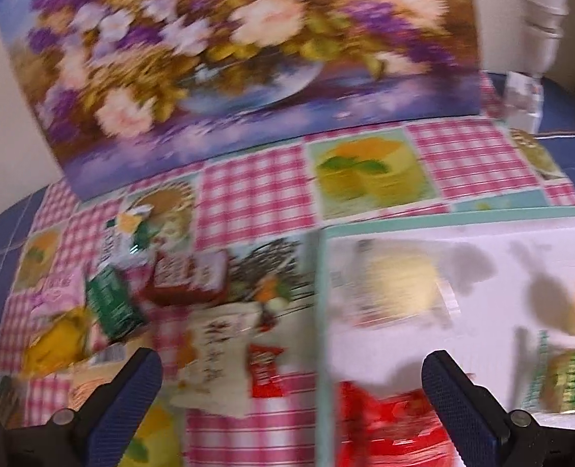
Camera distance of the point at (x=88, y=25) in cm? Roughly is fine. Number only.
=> 26
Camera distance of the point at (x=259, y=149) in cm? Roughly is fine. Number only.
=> 38
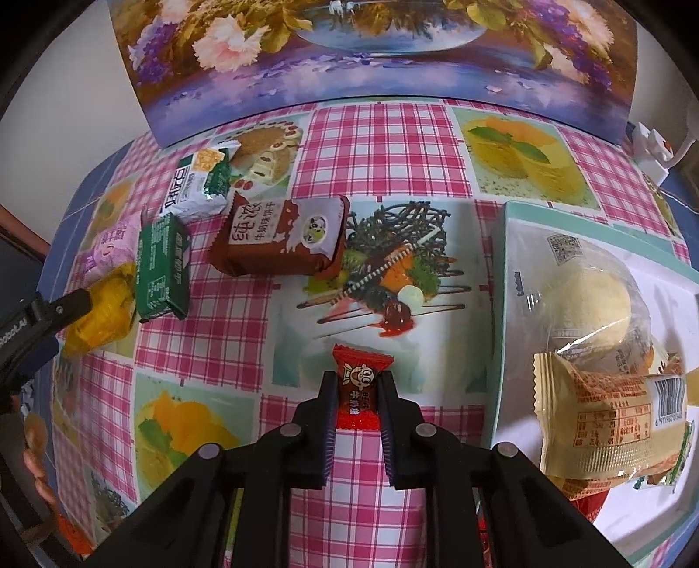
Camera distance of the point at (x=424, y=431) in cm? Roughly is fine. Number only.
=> 8
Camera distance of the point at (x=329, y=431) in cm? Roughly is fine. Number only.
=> 8
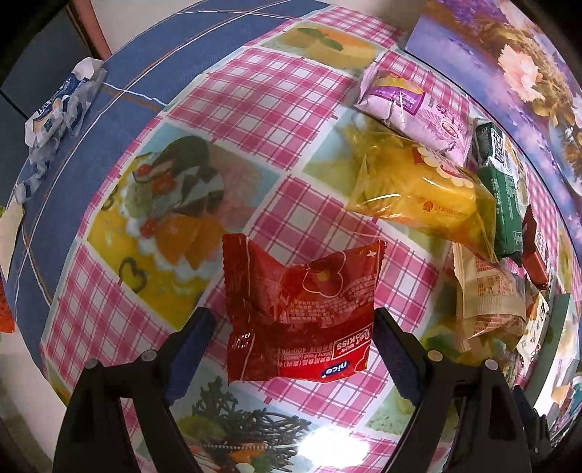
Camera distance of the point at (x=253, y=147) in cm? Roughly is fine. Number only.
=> 14
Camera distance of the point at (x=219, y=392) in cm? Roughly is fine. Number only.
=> 11
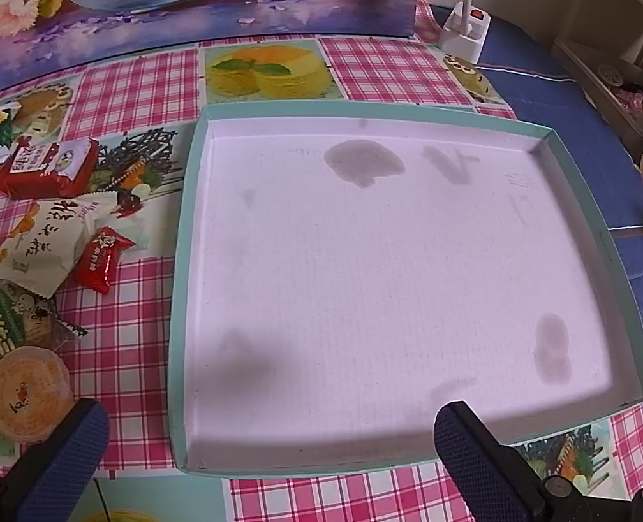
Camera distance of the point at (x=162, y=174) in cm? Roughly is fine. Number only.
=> 26
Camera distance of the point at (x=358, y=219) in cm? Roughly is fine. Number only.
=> 25
